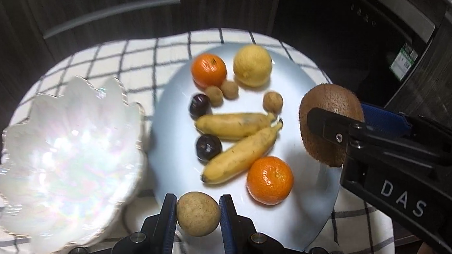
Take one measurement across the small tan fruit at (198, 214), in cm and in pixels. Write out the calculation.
Real size ≈ 2.7 cm
Opposite edges: (198, 191), (198, 237)
Size in pixels = 237 - 191 = 46 px
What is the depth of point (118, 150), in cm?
21.7
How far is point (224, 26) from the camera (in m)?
0.753
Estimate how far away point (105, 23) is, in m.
0.622
